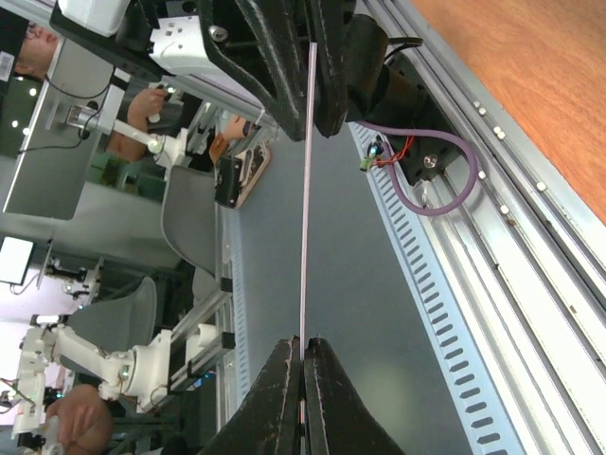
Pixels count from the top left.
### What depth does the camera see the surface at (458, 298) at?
33.5 centimeters

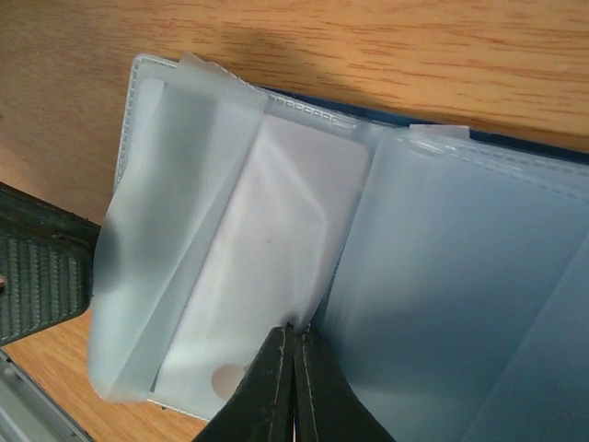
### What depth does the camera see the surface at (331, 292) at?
8.6 centimeters

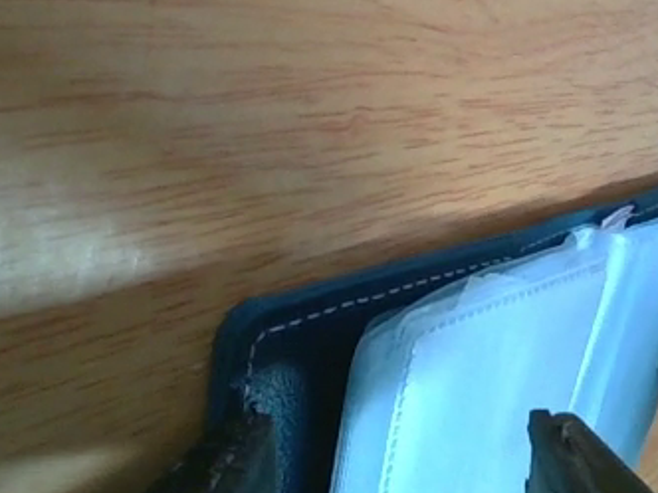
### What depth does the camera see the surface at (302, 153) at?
9.2 centimeters

